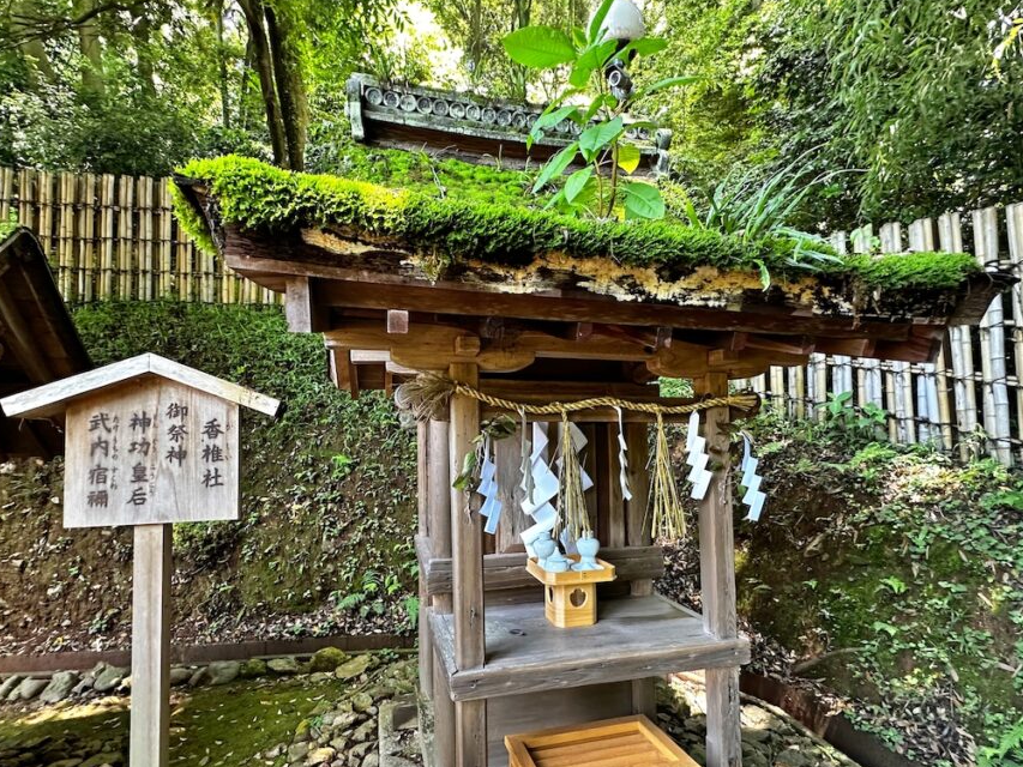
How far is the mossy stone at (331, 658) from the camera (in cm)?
462.9
